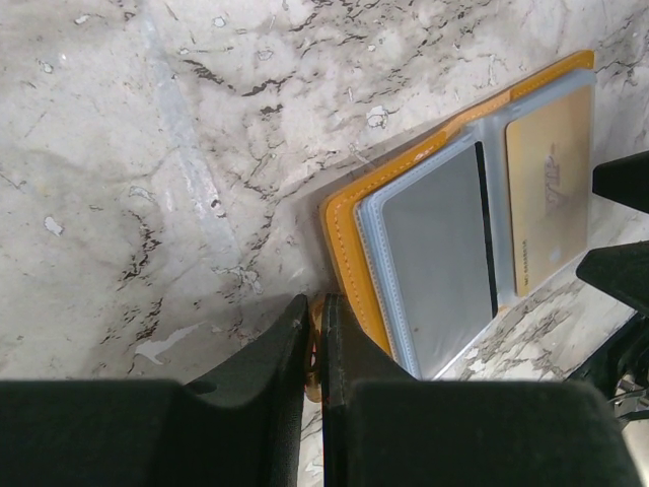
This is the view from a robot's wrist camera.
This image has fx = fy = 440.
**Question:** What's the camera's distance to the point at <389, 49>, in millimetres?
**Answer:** Close to 142 millimetres.

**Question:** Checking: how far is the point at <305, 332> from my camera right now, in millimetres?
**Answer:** I'd say 107 millimetres.

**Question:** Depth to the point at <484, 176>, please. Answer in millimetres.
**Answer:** It's about 166 millimetres away.

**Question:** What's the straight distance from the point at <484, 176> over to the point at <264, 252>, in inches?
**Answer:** 3.5 inches

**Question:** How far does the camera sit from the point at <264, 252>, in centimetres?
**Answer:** That's 13.9 centimetres.

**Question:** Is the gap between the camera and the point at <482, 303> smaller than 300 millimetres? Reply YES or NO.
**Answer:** YES

